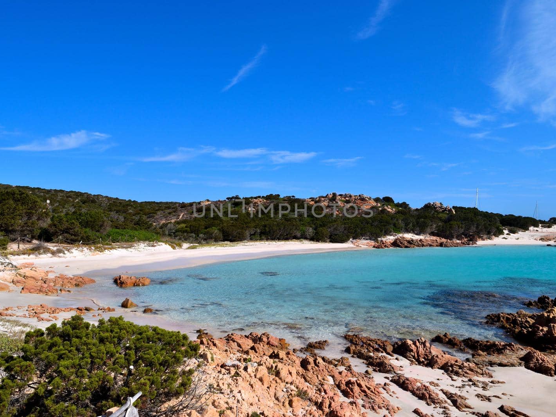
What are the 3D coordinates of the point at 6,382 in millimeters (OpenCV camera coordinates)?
(-2837, 1819, 3668)

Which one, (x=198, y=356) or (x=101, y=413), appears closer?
(x=101, y=413)

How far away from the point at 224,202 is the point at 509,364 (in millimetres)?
68720

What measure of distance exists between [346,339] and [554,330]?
19.3 feet

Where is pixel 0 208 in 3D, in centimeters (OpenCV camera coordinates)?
(-2093, -2, 2650)

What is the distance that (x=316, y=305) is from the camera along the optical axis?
14107 millimetres

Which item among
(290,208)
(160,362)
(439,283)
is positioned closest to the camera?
(160,362)

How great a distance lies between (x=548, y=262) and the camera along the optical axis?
35.0m

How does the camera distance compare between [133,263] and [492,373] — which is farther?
[133,263]

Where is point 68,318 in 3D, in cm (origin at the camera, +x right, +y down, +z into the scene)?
(-599, 315, 1004)

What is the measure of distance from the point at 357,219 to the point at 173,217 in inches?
1289

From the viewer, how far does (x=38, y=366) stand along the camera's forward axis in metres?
4.05

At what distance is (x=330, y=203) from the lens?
3076 inches

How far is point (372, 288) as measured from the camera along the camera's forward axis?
1843 cm

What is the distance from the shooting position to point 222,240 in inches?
1779

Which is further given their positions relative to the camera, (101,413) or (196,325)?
(196,325)

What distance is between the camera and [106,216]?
40.3 meters

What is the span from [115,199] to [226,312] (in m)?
70.2

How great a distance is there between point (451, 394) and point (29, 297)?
1355cm

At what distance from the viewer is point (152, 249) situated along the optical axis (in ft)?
109

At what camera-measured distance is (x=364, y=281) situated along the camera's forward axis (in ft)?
67.7

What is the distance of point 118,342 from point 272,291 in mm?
12796

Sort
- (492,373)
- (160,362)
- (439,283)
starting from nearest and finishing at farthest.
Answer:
(160,362)
(492,373)
(439,283)
